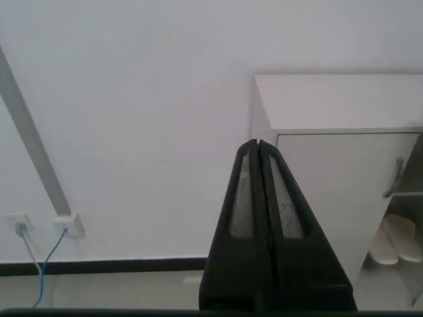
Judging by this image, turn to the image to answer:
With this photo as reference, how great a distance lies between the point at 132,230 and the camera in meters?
0.806

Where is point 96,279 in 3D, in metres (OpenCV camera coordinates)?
(-0.340, 0.362, 0.890)

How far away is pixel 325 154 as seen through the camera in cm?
38.6

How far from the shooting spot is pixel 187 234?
2.678 ft

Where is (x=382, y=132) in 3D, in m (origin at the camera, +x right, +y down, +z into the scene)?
(0.229, -0.035, 0.370)

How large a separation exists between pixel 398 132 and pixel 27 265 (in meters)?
1.002

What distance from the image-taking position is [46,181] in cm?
69.5

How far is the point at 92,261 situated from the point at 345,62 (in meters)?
0.845

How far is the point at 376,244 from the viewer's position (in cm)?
60.8

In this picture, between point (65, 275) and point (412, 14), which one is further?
point (65, 275)

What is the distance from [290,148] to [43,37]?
1.543 feet

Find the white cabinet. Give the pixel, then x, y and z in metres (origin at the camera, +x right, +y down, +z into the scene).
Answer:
(341, 102), at (0.201, -0.088, 0.433)

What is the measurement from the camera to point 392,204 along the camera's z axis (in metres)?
0.695

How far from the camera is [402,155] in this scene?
1.280 feet

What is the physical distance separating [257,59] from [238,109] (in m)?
0.106

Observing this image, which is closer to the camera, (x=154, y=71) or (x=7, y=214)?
(x=154, y=71)

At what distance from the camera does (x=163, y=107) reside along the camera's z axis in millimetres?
599
